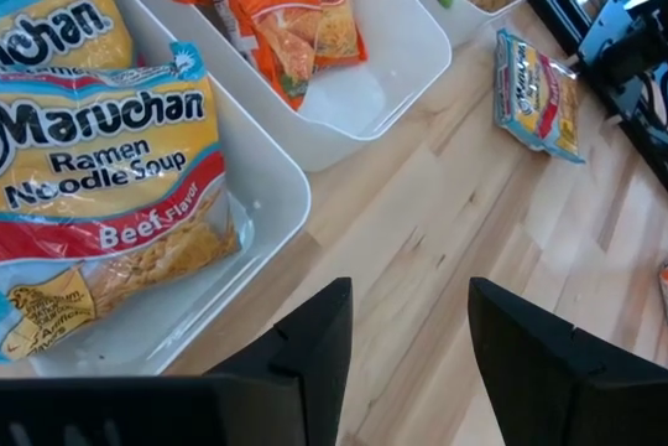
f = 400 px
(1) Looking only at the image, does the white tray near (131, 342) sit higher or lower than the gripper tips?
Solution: The white tray near (131, 342) is lower in the image.
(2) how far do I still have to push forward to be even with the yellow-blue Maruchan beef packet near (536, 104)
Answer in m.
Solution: Still 0.361 meters.
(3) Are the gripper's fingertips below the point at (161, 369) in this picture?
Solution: No.
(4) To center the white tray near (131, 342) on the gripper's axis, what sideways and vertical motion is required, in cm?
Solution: The sideways and vertical offset from the gripper's axis to the white tray near (131, 342) is 14.5 centimeters to the left and 8.1 centimeters down.
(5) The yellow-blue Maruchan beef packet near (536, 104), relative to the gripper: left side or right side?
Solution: Going by the photo, right.
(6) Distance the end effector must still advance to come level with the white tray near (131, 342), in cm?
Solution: Around 8.9 centimeters to go.
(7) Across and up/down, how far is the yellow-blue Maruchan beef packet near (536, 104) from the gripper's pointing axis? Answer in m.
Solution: The gripper should go 0.167 meters to the right and 0.032 meters up.
